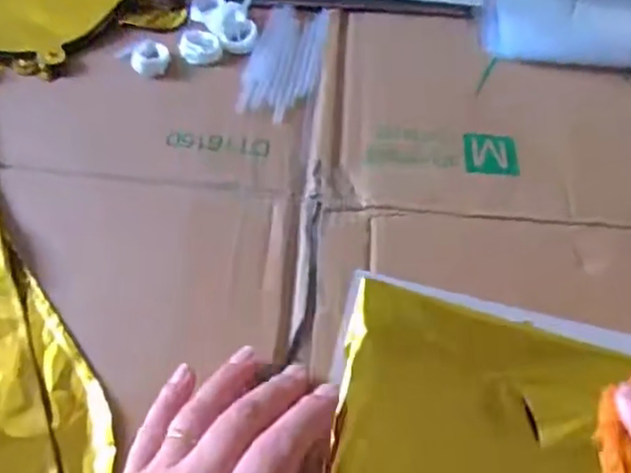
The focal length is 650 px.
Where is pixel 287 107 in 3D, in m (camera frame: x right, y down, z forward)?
(-0.019, -0.084, 0.430)

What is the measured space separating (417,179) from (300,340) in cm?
12.8

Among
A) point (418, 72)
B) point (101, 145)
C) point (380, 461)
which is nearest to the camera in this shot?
point (380, 461)

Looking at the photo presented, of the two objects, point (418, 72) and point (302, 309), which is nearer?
point (302, 309)

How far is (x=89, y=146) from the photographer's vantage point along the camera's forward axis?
15.83 inches

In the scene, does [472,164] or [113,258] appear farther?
[472,164]

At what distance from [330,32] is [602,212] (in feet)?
0.727

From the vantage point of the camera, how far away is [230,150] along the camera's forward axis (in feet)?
1.335

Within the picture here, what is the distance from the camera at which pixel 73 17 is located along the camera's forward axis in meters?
0.459

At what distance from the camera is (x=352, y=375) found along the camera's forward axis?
316 millimetres

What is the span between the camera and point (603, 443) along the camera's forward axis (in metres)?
0.319

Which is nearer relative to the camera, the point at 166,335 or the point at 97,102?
the point at 166,335

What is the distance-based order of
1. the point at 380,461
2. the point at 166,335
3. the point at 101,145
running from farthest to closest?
the point at 101,145 > the point at 166,335 > the point at 380,461

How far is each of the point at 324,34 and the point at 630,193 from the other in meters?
0.231

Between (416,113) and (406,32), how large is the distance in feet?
0.255

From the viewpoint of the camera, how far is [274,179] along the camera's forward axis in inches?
15.61

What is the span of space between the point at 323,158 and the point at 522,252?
13.2cm

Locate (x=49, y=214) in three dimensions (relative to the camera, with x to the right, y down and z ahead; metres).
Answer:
(-0.149, -0.012, 0.368)

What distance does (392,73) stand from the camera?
1.500ft

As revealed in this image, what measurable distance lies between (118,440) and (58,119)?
214 mm

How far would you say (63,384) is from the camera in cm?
31.5

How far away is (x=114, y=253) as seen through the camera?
0.360 metres

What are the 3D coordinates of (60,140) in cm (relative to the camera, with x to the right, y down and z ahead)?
(-15.7, -5.9, 40.4)
